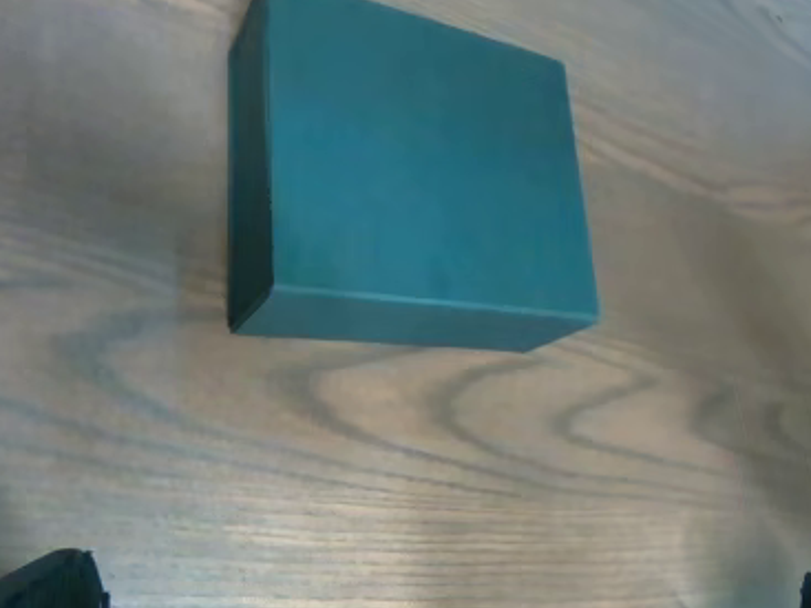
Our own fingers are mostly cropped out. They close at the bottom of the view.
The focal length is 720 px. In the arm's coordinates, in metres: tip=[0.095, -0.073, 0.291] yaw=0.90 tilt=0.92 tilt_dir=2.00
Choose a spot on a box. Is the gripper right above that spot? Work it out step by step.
Box: pixel (409, 224)
Where the gripper would land: (128, 587)
Gap right in the picture ≈ 0.099 m
Gap up in the picture ≈ 0.184 m
Picture right, in the arm's axes = (cos(yaw), sin(yaw)) = (cos(0.90), sin(0.90)) = (0.622, 0.783)
Picture up, in the arm's axes = (-sin(yaw), cos(yaw)) = (-0.783, 0.622)
Move = gap right × picture right + gap up × picture up = 0.099 × (0.622, 0.783) + 0.184 × (-0.783, 0.622) = (-0.082, 0.192) m
Goal = tip + move = (0.095, -0.073) + (-0.082, 0.192) = (0.013, 0.119) m
Length of the move = √((-0.082)² + 0.192²) = 0.209 m
Lined up (within 0.02 m)? 0.209 ≥ 0.02, so no
